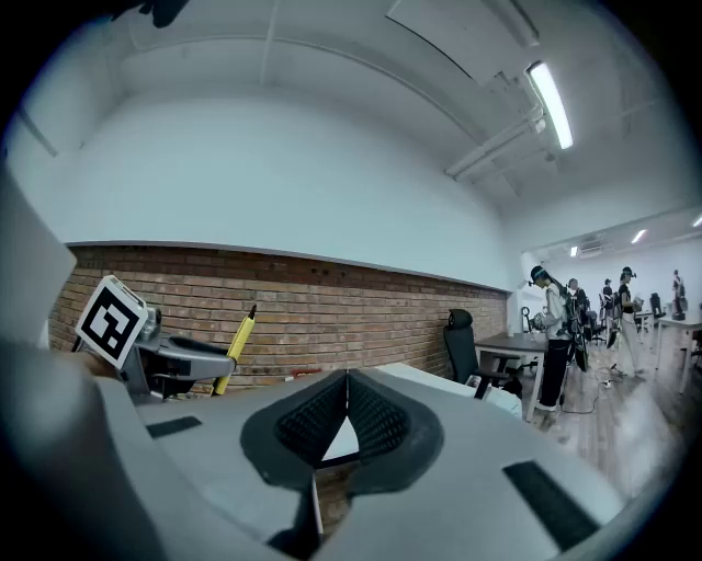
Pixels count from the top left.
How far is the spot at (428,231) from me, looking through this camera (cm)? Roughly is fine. 125 cm
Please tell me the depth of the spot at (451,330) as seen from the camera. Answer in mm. 1181 mm
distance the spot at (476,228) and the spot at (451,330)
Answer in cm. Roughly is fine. 137 cm
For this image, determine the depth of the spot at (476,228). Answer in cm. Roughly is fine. 169 cm
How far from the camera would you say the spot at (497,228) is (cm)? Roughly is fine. 208 cm
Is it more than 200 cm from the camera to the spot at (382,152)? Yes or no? No
